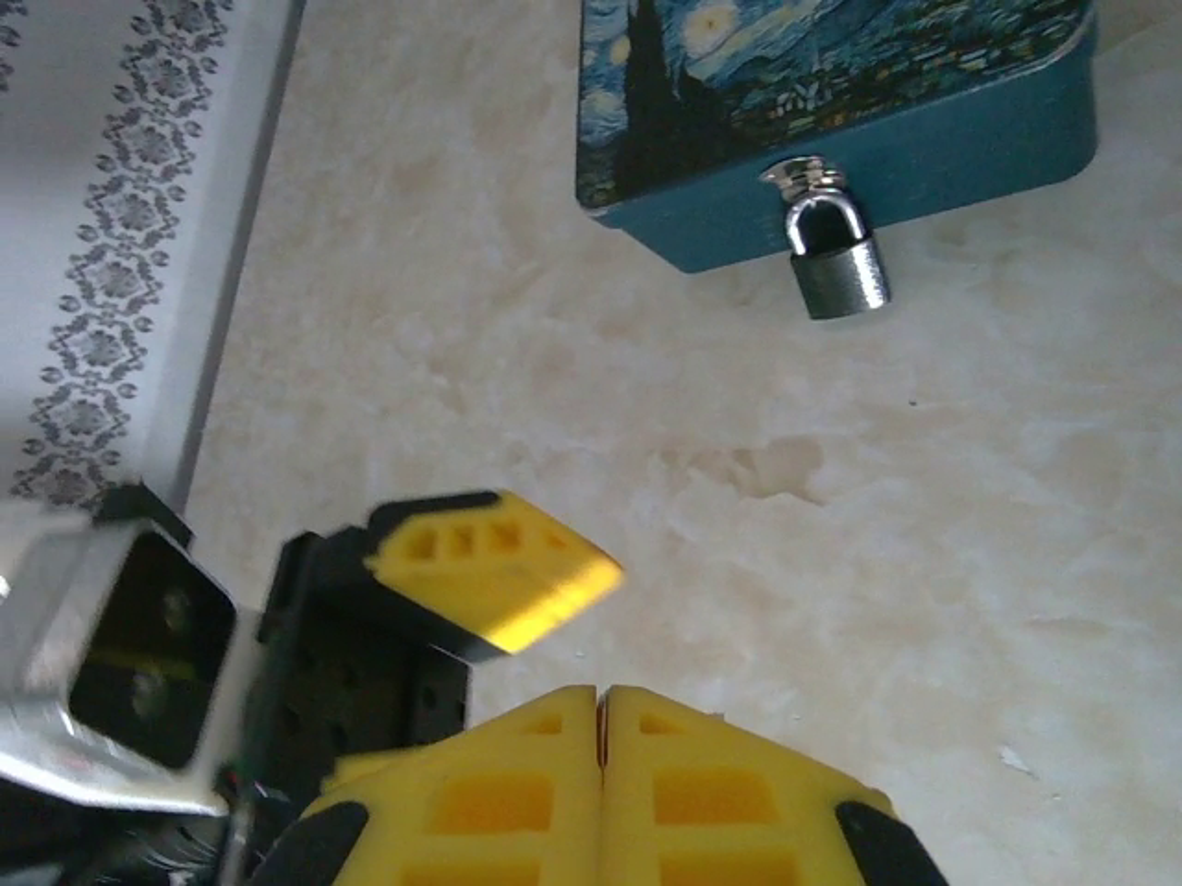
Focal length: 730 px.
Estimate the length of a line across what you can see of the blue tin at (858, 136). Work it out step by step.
True span ≈ 18.3 cm
Endpoints: (577, 136), (1097, 136)
Span in pixels = 1097 - 577 = 520 px
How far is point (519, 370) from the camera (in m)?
0.399
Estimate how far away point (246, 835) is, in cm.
16.4
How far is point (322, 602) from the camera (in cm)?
19.7
